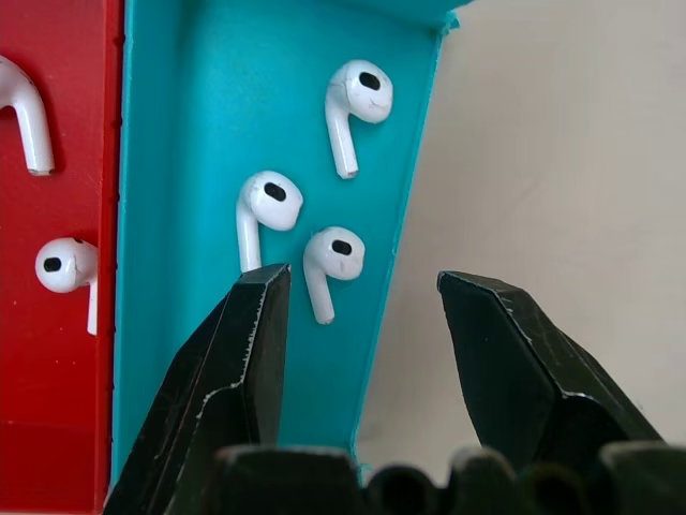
**Question:** Identify the one closer to the camera: pixel column 526, row 374 or pixel column 448, row 49. Use a full sentence.
**Answer:** Pixel column 526, row 374 and pixel column 448, row 49 differ in depth, and the closer of them is pixel column 526, row 374.

**Question:** Could you estimate how far pixel column 43, row 315 is from the camera? Use a full sentence.
**Answer:** From the viewpoint of this photo, pixel column 43, row 315 is 0.13 m away.

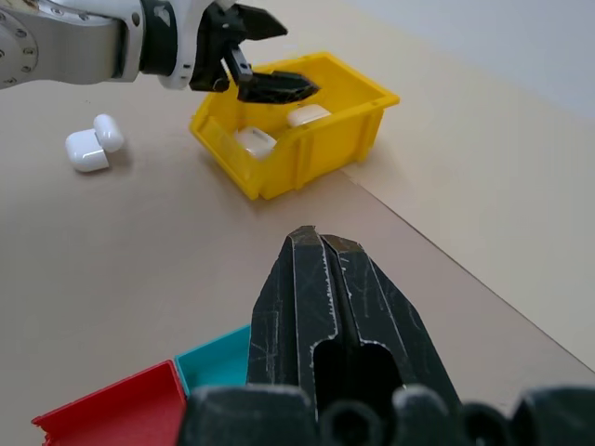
**Question:** Identify the one closer to the camera: pixel column 59, row 330 or pixel column 306, row 130. Use a full sentence.
**Answer:** Pixel column 59, row 330 and pixel column 306, row 130 differ in depth, and the closer of them is pixel column 59, row 330.

**Question:** Could you estimate how far pixel column 402, row 61 is from the camera? Use a full sentence.
**Answer:** From the viewpoint of this photo, pixel column 402, row 61 is 0.61 m away.

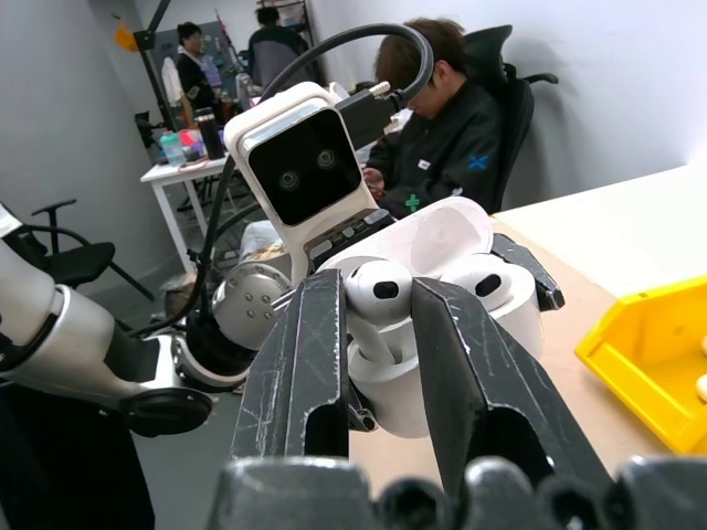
**Question:** Identify the one closer to the camera: pixel column 512, row 224 or pixel column 444, row 122. Use a full sentence.
**Answer:** Pixel column 512, row 224 and pixel column 444, row 122 differ in depth, and the closer of them is pixel column 512, row 224.

**Question:** Could you estimate how far pixel column 267, row 278 is from the camera? Use a full sentence.
**Answer:** From the viewpoint of this photo, pixel column 267, row 278 is 0.26 m away.

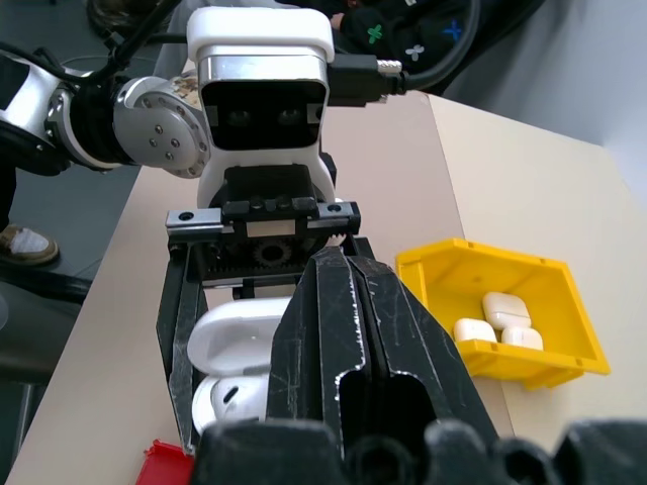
**Question:** Identify the one closer to the camera: pixel column 93, row 296 or pixel column 229, row 282. Use a full sentence.
**Answer:** Pixel column 93, row 296 and pixel column 229, row 282 differ in depth, and the closer of them is pixel column 229, row 282.

**Question:** Could you estimate how far pixel column 45, row 397 is from the camera? Use a full sentence.
**Answer:** From the viewpoint of this photo, pixel column 45, row 397 is 0.28 m away.

